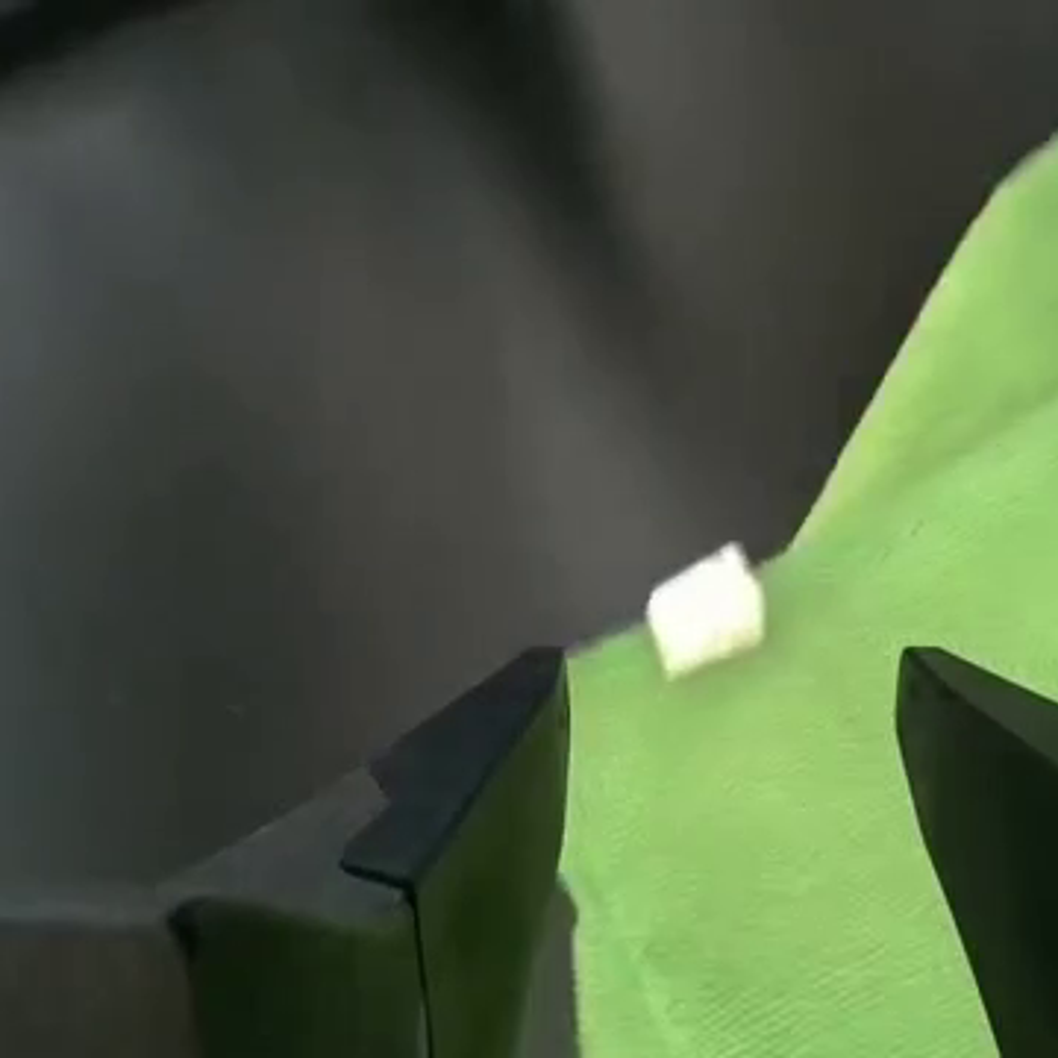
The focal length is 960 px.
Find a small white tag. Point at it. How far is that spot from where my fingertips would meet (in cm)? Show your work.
Where the fingertips would meet: pixel (745, 704), depth ≈ 11.0 cm
Small white tag: pixel (703, 612), depth ≈ 21.4 cm
Ahead = object depth - fingertip depth = 21.4 - 11.0 = 10.4 cm
Right of the fingertips ≈ 0.0 cm
Down from the fingertips ≈ -0.2 cm
Straight-line distance = √(ahead² + right² + down²) = √(10.4² + 0.0² + (-0.2)²) = 10.4 cm
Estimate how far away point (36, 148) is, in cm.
34.5
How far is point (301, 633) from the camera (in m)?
0.246
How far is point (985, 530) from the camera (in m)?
0.212
